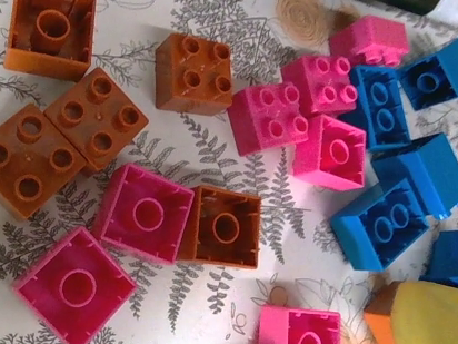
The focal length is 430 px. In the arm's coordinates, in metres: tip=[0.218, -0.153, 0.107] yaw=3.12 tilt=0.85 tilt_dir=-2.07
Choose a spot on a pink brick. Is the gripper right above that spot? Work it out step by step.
Pink brick: at (297, 343)
Going straight down, the gripper lands at: (91, 295)
Offset right in the picture ~ 0.093 m
Offset up in the picture ~ -0.024 m
Picture right, in the arm's axes = (cos(yaw), sin(yaw)) = (cos(3.12), sin(3.12)) = (-1.000, 0.022)
Picture up, in the arm's axes = (-sin(yaw), cos(yaw)) = (-0.022, -1.000)
Move = offset right * picture right + offset up * picture up = 0.093 * (-1.000, 0.022) + (-0.024) * (-0.022, -1.000) = (-0.092, 0.026) m
Target = tip + move = (0.218, -0.153) + (-0.092, 0.026) = (0.126, -0.127) m
Distance to move = sqrt((-0.092)**2 + 0.026**2) = 0.096 m
Lined up (within 0.02 m)? 0.096 >= 0.02, so no
